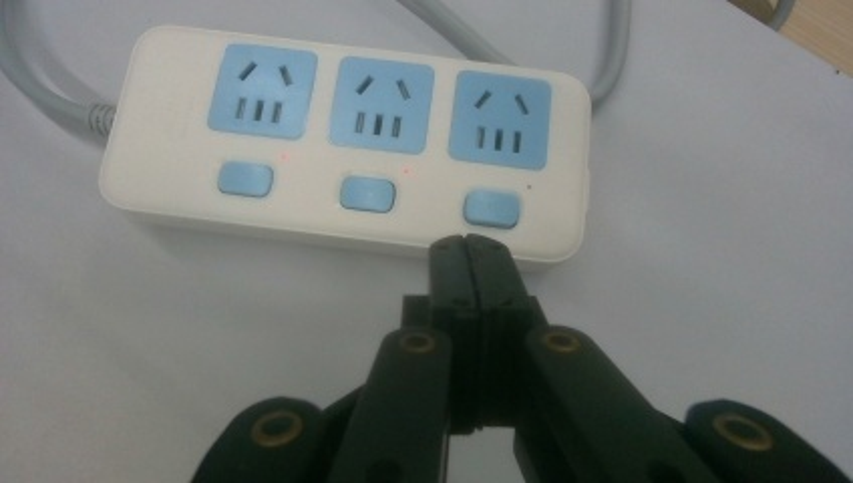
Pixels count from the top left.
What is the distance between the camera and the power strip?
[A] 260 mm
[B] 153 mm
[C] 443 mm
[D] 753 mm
B
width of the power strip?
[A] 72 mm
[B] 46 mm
A
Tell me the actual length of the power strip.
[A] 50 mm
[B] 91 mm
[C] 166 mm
C
